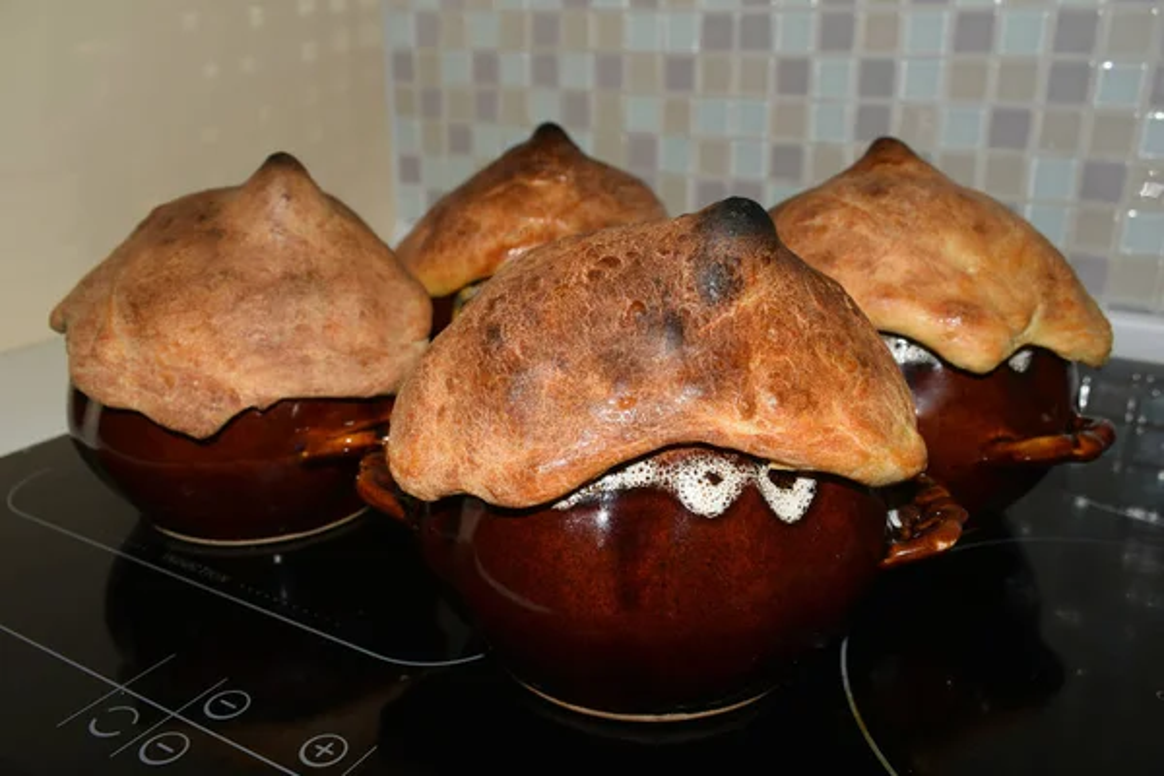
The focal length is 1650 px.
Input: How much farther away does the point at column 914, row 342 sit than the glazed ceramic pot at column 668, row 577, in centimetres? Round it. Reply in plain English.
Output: From the camera, the point at column 914, row 342 is more distant than the glazed ceramic pot at column 668, row 577 by 9cm.
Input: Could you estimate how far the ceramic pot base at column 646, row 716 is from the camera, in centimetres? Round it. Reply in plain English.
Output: Looking through the camera, the ceramic pot base at column 646, row 716 is about 47cm away.
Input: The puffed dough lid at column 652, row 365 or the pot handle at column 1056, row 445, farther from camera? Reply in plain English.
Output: Depth comparison of the puffed dough lid at column 652, row 365 and the pot handle at column 1056, row 445: the farther is the pot handle.
